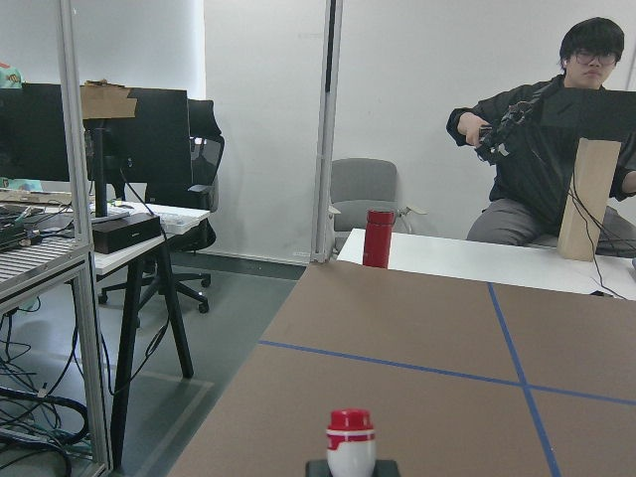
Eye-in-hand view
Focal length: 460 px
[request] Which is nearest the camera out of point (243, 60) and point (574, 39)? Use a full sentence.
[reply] Depth-wise, of point (243, 60) and point (574, 39), the nearer is point (574, 39).
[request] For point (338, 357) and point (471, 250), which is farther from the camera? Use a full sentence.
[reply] Of point (338, 357) and point (471, 250), the one farther from the camera is point (471, 250).
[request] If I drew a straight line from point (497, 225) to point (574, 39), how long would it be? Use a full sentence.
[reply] The straight-line distance between point (497, 225) and point (574, 39) is 0.7 m.
